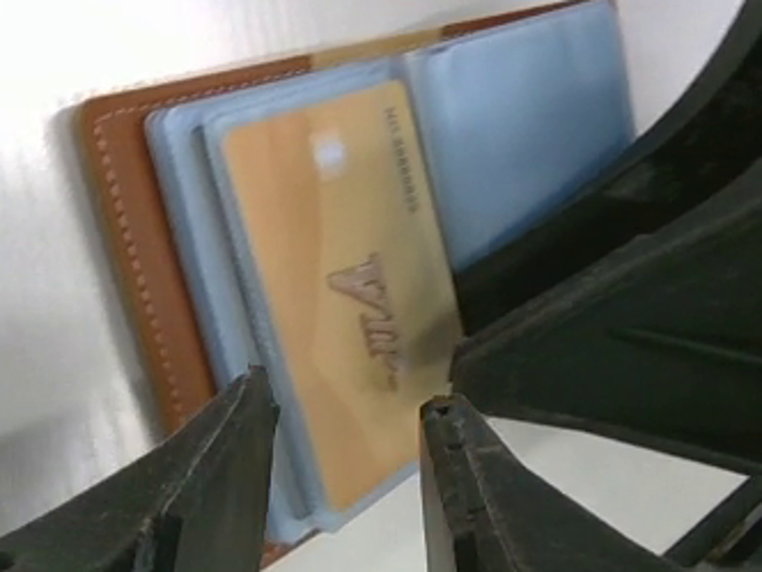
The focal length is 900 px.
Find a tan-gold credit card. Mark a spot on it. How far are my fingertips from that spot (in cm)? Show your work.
Where the fingertips would meet: at (346, 416), depth ≈ 14.9 cm
Tan-gold credit card: at (329, 187), depth ≈ 19.6 cm
Forward = object depth − fingertip depth = 19.6 − 14.9 = 4.7 cm
Right of the fingertips ≈ -0.6 cm
Down from the fingertips ≈ -4.4 cm
Distance = √(forward² + right² + down²) = √(4.7² + (-0.6)² + (-4.4)²) = 6.5 cm
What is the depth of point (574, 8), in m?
0.234
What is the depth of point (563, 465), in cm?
28.0
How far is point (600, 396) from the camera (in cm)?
19.0
